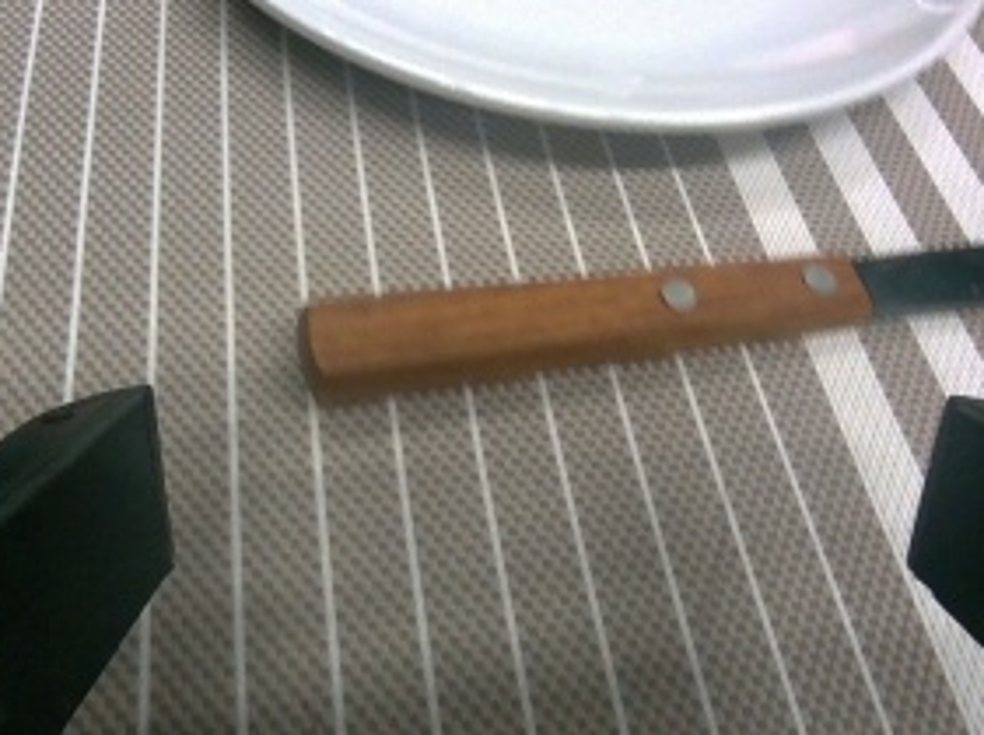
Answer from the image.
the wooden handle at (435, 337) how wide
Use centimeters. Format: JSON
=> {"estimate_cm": 1.3}
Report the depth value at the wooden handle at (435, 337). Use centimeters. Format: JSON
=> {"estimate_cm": 11.9}
